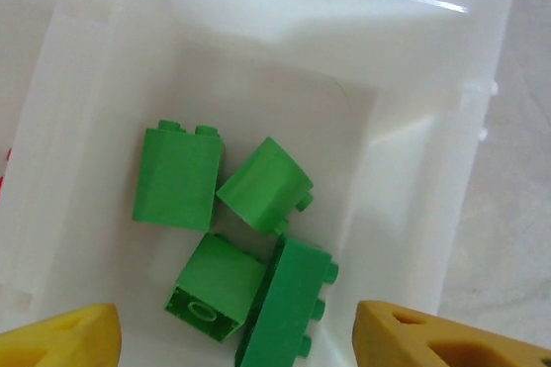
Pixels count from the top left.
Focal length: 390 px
distance the small green lego located at 270,185 and the green brick located at 180,163
A. 0.163 meters
B. 0.018 meters
C. 0.037 meters
D. 0.078 meters
Answer:
C.
Would you say the green brick located at 180,163 is wider than 0.021 meters?
A. No
B. Yes
Answer:
B.
What gripper opening do I need for the small green lego located at 270,185?
A. 0.050 meters
B. 0.031 meters
Answer:
B.
